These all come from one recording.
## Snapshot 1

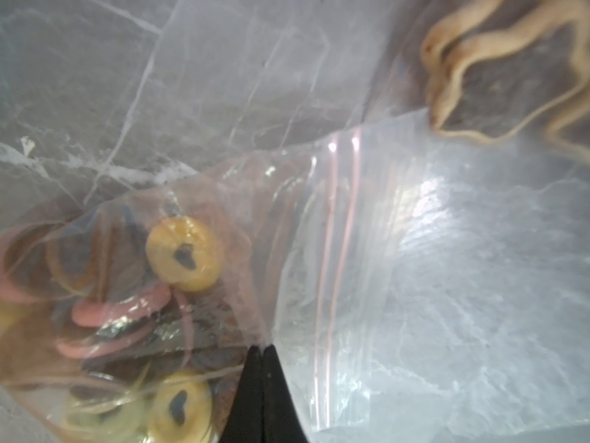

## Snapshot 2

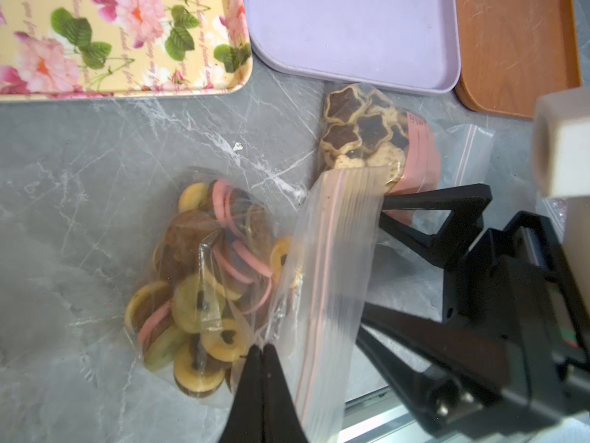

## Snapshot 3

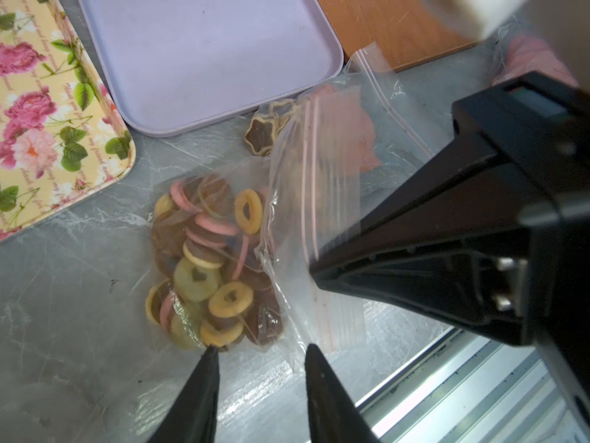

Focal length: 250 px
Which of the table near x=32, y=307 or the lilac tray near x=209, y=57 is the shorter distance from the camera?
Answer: The table.
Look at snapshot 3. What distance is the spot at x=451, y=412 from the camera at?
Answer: 222 millimeters.
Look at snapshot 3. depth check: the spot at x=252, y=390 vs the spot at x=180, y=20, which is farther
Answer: The spot at x=180, y=20.
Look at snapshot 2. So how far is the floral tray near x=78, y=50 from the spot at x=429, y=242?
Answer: 275 millimeters.
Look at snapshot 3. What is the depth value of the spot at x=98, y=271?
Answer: 166 millimeters.
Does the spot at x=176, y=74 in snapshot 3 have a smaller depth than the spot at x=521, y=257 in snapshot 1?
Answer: No.
